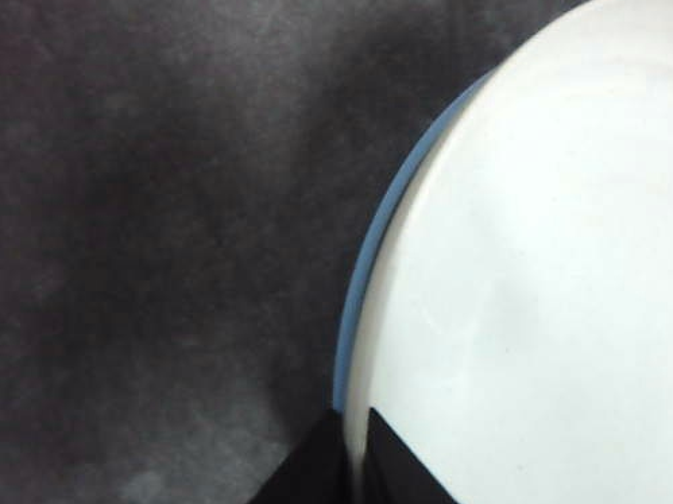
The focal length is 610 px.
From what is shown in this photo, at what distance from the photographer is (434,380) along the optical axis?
5.08 inches

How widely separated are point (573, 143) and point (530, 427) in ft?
0.223

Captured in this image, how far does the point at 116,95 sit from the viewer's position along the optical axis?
150 mm

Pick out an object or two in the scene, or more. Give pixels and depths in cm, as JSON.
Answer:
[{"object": "white plate", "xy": [573, 307], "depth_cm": 14.9}]

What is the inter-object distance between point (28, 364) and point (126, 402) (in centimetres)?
2.2

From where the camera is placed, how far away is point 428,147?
0.408ft

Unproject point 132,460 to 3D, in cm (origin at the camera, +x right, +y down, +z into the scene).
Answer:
(-4.7, 4.9, 14.2)

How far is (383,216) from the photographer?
0.106 metres

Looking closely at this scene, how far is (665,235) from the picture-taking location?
0.543 ft

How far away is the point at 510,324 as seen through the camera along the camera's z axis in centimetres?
13.9

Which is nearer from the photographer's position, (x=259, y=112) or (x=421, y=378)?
(x=421, y=378)

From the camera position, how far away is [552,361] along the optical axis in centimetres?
14.6

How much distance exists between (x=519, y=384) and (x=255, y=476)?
0.069m

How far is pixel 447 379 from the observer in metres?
0.131

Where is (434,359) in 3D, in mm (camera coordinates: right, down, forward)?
(21, 23, 129)

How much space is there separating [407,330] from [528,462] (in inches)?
2.00

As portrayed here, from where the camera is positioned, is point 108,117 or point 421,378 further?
point 108,117
